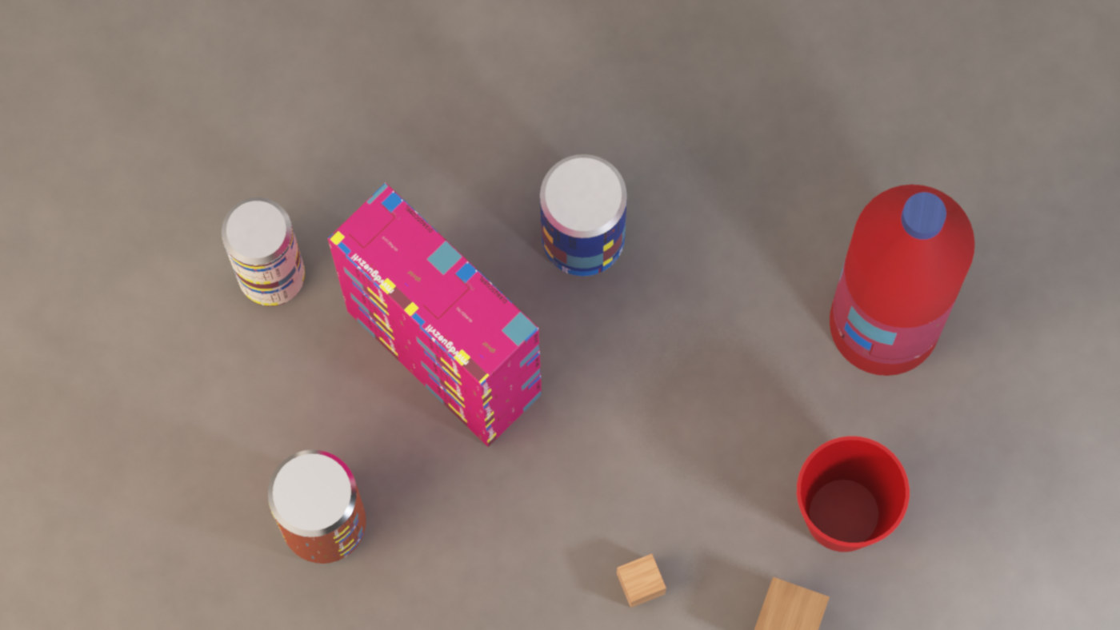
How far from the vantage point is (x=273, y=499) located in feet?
8.158

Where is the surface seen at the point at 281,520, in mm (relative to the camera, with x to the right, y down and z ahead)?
(-207, 152, 2484)

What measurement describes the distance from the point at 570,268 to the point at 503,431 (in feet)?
0.454

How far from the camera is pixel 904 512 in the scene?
251.1 centimetres

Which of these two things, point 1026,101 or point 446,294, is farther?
point 1026,101

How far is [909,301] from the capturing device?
7.901 feet

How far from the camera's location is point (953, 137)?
2680 mm

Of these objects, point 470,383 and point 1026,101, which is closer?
point 470,383

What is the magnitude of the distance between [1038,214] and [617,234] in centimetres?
34.8

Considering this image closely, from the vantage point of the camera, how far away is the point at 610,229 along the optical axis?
2.544m

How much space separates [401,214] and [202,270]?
0.904ft

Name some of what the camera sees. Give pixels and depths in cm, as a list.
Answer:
- cup (852,492): 260.5 cm

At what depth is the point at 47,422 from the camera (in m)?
2.627

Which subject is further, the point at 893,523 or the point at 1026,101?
the point at 1026,101

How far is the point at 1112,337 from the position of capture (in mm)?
2639

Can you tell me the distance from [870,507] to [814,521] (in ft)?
0.148

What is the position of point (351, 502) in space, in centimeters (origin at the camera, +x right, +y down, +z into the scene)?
(-15.5, 13.9, 248.7)

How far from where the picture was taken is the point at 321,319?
2646 millimetres
